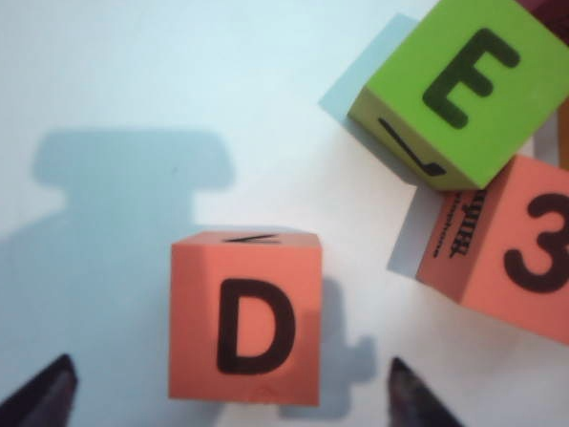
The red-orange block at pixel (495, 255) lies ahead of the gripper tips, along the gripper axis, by 4.7 centimeters.
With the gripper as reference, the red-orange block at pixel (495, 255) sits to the right.
